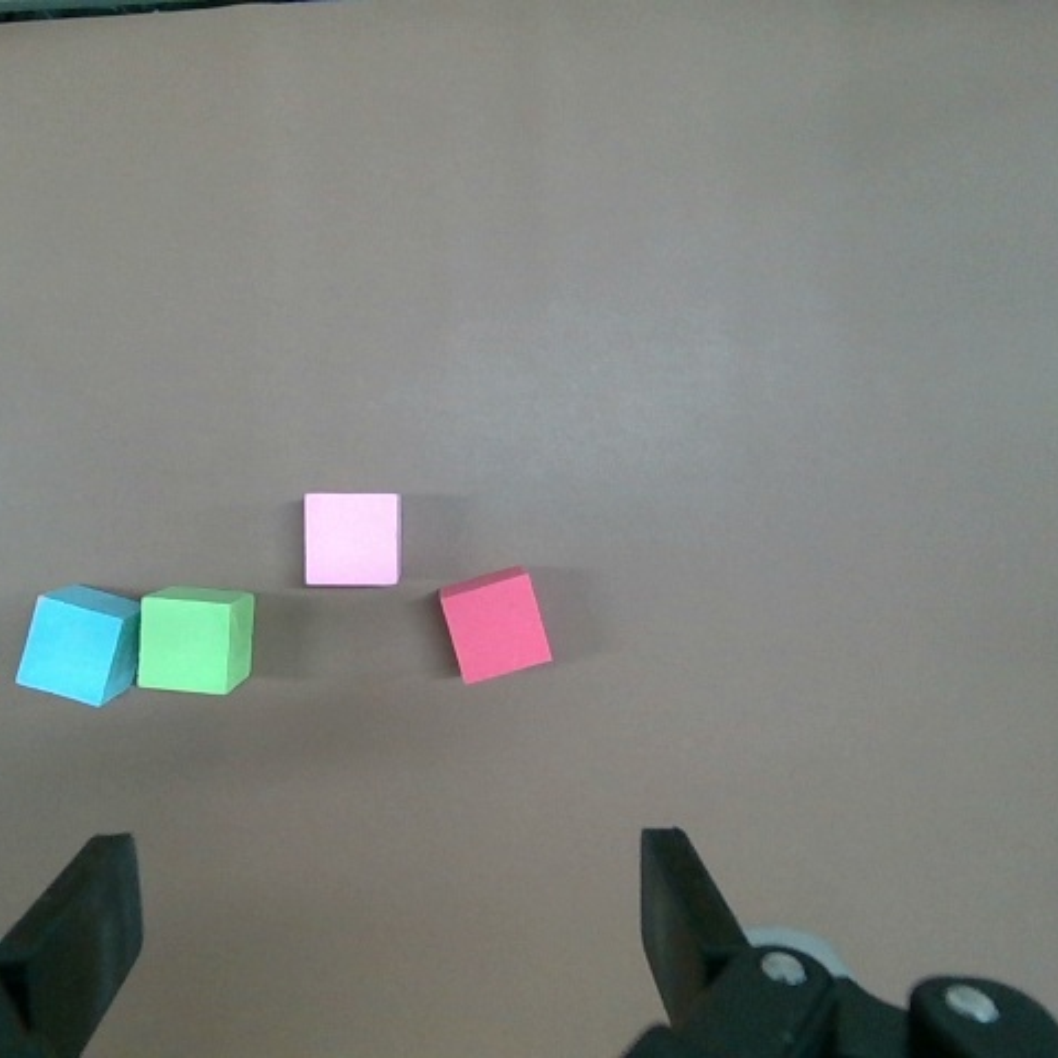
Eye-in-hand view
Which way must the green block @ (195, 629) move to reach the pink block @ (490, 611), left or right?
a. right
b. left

a

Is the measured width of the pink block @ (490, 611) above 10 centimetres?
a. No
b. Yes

a

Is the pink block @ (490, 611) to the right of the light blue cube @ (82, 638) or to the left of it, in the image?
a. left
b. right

b

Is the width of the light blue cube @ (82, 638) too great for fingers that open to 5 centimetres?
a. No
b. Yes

b

